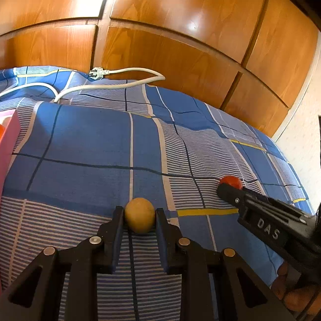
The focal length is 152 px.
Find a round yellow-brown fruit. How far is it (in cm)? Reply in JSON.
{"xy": [139, 218], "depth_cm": 10.8}
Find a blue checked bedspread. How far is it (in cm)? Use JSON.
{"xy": [90, 138], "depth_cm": 16.4}
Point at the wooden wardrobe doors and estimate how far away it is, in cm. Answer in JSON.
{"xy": [164, 49], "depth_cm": 26.5}
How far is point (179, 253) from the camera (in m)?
0.071
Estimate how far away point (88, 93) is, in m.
0.229
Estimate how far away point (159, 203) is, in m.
0.139
